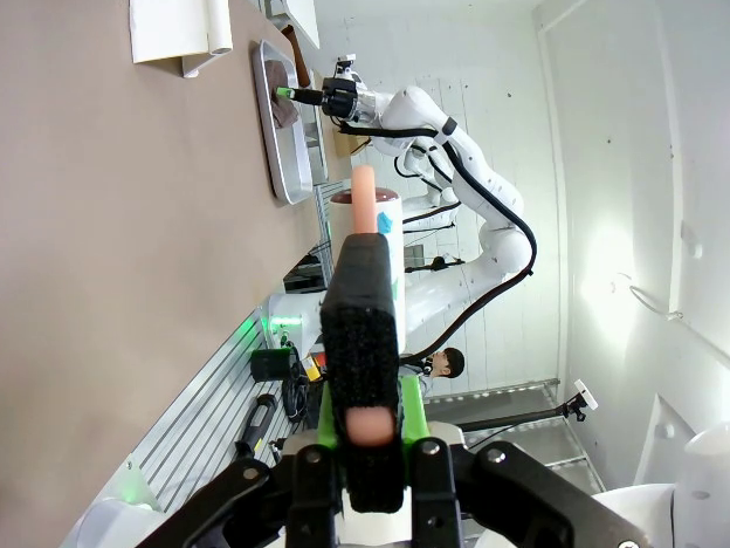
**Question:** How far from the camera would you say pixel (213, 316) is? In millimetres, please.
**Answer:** approx. 521 millimetres

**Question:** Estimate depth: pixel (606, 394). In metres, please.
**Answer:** approx. 3.101 metres

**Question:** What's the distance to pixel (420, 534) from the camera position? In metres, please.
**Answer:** approx. 0.072 metres

